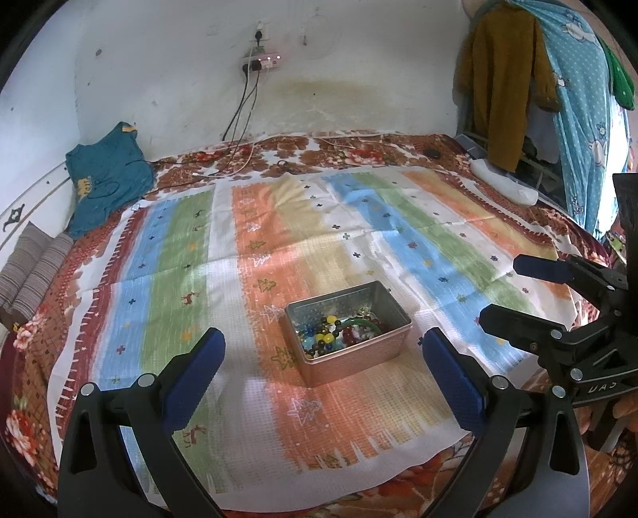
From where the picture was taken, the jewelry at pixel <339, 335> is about 34.4 centimeters away.
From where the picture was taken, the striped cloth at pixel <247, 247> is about 50.6 centimeters away.
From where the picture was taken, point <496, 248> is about 53.5 centimeters away.
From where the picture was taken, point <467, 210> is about 70.4 centimeters away.
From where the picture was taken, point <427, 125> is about 117.0 centimeters away.
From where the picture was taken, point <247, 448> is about 19.9 centimeters away.
